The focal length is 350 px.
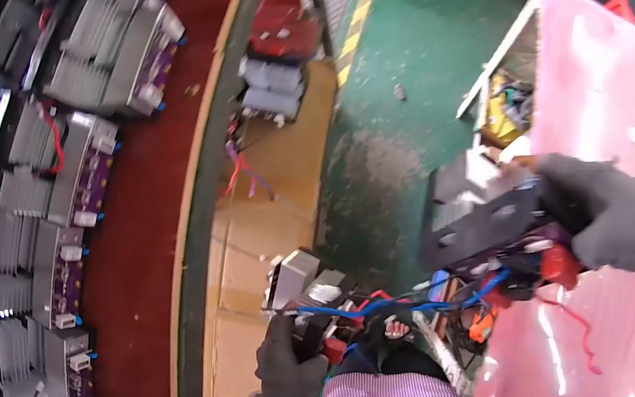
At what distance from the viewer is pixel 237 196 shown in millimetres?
709

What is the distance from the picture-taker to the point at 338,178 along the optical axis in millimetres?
1271

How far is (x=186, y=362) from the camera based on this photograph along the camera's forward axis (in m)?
0.308

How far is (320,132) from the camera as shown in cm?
71.6

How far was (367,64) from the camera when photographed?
130.8 centimetres

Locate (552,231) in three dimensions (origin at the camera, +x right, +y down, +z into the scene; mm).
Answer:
(148, 18, 188)

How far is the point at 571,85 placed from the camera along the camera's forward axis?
1.409ft

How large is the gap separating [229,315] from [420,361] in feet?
2.069

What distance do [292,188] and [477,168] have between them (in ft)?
1.535

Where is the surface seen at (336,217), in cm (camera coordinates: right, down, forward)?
(6.6, 6.8, 124.8)

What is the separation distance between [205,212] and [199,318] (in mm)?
108

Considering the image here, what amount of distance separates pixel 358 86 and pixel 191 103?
1090mm

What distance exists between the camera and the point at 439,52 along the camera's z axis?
126.1 cm

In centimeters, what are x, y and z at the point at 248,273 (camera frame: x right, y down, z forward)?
(-14.0, 14.9, 69.3)

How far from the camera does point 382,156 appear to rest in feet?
4.169

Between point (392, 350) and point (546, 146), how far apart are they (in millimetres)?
896

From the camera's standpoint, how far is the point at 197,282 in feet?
1.086
